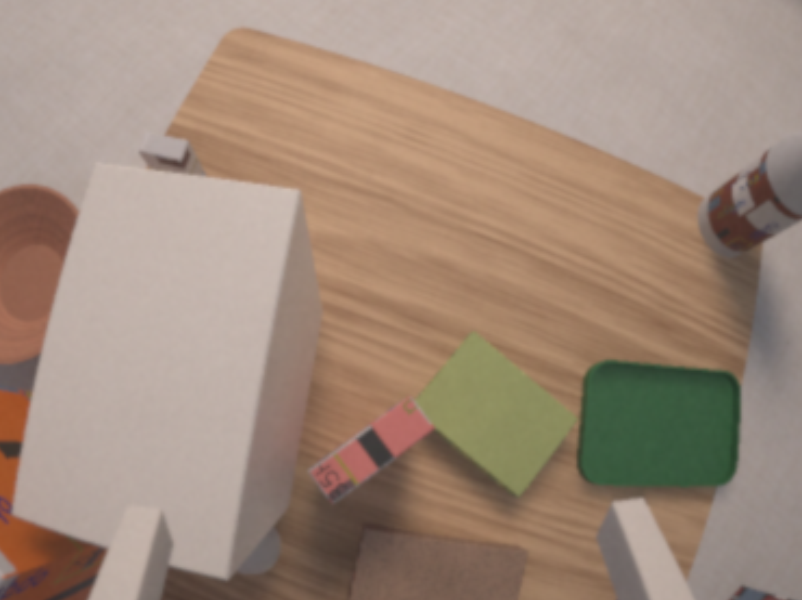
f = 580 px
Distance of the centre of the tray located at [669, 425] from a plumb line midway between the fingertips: 205 mm
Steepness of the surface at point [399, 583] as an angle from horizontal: 0 deg
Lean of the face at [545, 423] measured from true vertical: 90 deg
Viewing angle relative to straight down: 14 deg
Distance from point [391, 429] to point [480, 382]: 103 mm
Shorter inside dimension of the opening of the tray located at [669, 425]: 78 mm
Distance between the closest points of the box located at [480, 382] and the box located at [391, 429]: 6 mm
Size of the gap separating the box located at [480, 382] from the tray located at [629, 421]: 9 mm
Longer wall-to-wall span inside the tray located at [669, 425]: 123 mm
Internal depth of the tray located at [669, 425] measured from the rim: 8 mm
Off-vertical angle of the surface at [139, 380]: 90 deg
